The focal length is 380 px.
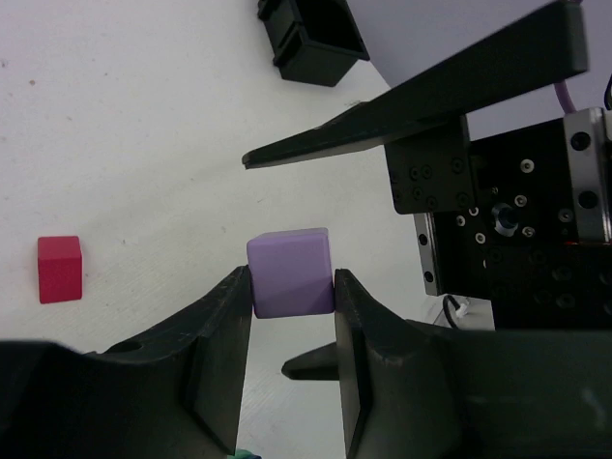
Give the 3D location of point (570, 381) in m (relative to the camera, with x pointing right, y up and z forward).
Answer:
(0.022, -0.013, 0.031)

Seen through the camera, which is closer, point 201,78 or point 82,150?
point 82,150

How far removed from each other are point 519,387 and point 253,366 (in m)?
0.367

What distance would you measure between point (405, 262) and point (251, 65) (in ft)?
1.179

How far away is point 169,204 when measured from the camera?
0.392 metres

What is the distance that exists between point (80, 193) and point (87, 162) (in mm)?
35

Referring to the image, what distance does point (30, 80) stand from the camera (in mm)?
368

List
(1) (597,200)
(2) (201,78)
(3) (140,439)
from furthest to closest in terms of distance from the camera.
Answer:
(2) (201,78) → (1) (597,200) → (3) (140,439)

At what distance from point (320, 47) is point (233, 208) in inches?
10.06

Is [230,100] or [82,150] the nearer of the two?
[82,150]

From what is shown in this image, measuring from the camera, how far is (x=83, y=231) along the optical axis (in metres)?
0.339

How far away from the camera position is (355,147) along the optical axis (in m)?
0.156

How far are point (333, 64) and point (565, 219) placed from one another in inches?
18.85

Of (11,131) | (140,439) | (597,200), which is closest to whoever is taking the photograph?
(140,439)

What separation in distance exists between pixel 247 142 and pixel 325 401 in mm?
318

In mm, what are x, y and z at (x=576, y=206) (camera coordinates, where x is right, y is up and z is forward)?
(99, 9, 135)

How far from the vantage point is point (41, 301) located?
0.984 feet

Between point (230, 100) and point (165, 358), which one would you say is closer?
point (165, 358)

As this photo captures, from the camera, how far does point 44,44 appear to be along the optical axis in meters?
0.390

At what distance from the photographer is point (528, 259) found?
14.8 cm

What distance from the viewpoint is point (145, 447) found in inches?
2.46

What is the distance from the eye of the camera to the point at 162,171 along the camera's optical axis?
403 mm

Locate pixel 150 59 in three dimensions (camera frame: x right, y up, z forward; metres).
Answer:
(-0.186, 0.203, 0.451)
